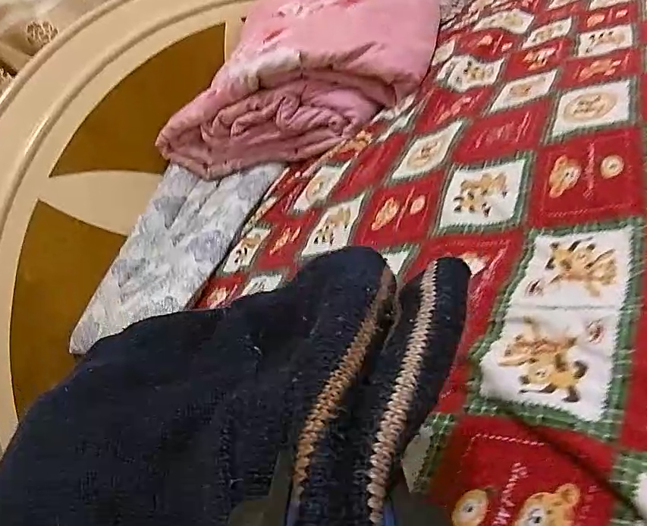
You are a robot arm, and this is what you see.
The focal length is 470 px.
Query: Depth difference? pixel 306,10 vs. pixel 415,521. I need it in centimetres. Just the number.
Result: 77.6
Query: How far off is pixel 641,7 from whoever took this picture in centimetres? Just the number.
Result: 44.3
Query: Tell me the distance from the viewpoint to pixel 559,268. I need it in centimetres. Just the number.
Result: 26.3
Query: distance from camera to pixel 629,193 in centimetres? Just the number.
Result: 26.2
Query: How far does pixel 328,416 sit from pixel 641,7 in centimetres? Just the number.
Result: 66.2
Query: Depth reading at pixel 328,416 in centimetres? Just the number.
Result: 10.3
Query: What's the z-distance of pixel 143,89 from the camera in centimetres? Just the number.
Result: 91.1
